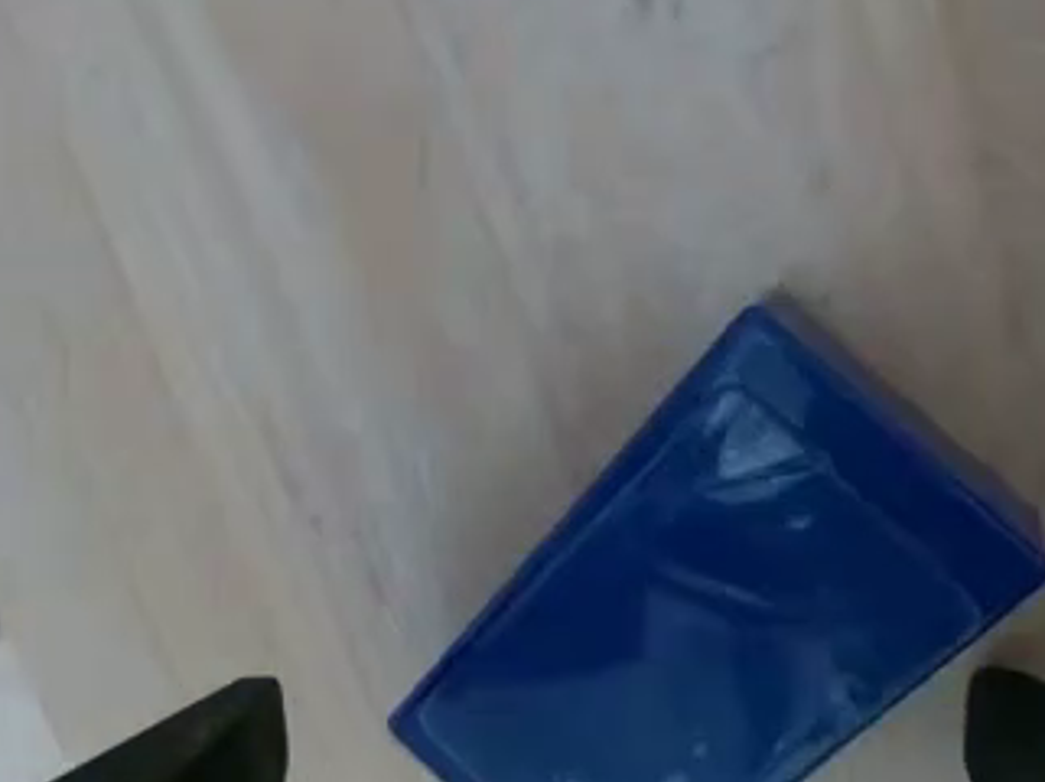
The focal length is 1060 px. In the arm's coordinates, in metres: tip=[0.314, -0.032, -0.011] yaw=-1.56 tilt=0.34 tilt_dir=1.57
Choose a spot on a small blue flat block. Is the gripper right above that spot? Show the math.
Small blue flat block: at (721, 610)
Spot straight below the gripper: (624, 709)
Error right in the picture ≈ 0.011 m
Error up in the picture ≈ 0.018 m
Picture right, in the arm's axes = (cos(yaw), sin(yaw)) = (cos(-1.56), sin(-1.56)) = (0.011, -1.000)
Picture up, in the arm's axes = (-sin(yaw), cos(yaw)) = (1.000, 0.011)
Move = error right × picture right + error up × picture up = 0.011 × (0.011, -1.000) + 0.018 × (1.000, 0.011) = (0.018, -0.011) m
Target = tip + move = (0.314, -0.032) + (0.018, -0.011) = (0.332, -0.043) m
Distance to move = √(0.018² + (-0.011)²) = 0.021 m
Lined up (within 0.02 m)? 0.021 ≥ 0.02, so no
